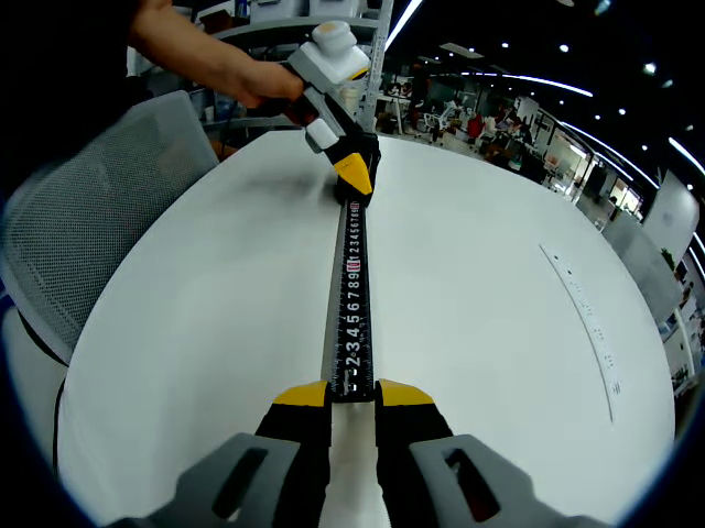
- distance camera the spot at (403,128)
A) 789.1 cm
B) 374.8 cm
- B) 374.8 cm
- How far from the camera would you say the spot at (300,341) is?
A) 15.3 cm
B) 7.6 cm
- A) 15.3 cm
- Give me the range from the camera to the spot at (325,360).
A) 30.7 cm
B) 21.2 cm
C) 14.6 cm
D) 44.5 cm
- C) 14.6 cm
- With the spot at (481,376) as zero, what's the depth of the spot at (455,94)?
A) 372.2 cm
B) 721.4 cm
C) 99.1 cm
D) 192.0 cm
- A) 372.2 cm
